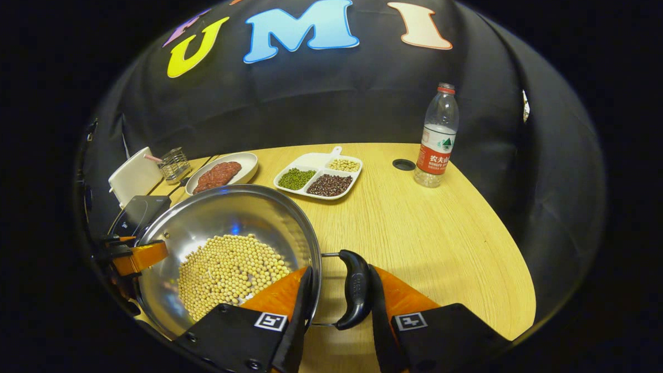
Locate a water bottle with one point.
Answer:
[437, 138]

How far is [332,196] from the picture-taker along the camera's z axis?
0.302 meters

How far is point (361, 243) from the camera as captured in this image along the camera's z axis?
22.7 cm

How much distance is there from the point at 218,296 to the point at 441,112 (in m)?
0.449

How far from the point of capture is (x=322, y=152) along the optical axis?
1.620 feet

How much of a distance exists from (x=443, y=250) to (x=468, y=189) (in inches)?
7.85

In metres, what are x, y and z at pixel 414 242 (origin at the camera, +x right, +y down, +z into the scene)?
(0.115, 0.087, 0.215)

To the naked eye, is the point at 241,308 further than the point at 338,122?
No

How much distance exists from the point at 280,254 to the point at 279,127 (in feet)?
1.550

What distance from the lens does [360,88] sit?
44.3 cm

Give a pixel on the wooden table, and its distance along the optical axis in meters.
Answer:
(427, 241), 0.213 meters

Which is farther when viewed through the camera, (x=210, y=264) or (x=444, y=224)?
(x=444, y=224)

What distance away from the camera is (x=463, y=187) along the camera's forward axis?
0.306 metres

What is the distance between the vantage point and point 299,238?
179mm

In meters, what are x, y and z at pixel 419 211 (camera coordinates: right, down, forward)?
(0.147, 0.046, 0.266)

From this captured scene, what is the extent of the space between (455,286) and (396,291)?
0.136 metres

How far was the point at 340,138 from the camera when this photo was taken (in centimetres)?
54.9

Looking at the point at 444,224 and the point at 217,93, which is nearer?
the point at 444,224

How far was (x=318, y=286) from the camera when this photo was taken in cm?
10.7
